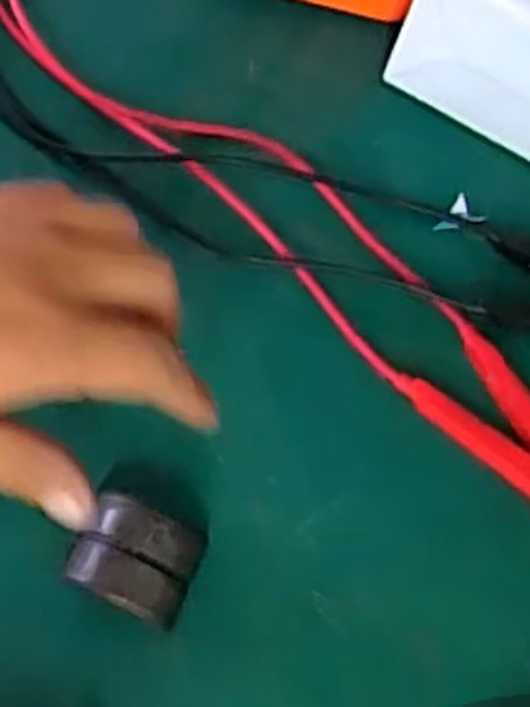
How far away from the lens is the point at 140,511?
1.137 ft

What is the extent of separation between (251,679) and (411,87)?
0.24 metres

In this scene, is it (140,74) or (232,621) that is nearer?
(232,621)

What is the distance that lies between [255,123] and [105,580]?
197 mm

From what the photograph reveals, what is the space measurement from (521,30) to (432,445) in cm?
15.2

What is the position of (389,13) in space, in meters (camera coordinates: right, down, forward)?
(0.052, -0.145, 0.435)

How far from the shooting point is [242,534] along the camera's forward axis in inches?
14.57

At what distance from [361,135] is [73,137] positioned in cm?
11.9

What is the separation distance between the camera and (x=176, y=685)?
1.146ft

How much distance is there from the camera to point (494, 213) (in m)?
0.42

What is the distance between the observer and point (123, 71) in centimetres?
43.5

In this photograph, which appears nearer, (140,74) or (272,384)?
(272,384)

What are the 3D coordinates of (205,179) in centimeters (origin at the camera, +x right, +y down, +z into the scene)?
(-2.3, -6.8, 39.1)

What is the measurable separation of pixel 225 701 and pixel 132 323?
13.6 cm

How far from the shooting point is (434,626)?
0.36 m

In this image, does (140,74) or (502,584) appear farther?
(140,74)

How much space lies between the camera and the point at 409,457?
382mm

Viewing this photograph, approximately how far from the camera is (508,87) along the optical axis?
1.300ft

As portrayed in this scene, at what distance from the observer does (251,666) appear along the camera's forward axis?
0.35 m

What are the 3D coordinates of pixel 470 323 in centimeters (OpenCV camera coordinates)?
(7.5, -1.2, 39.3)

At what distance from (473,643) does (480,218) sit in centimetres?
16.2
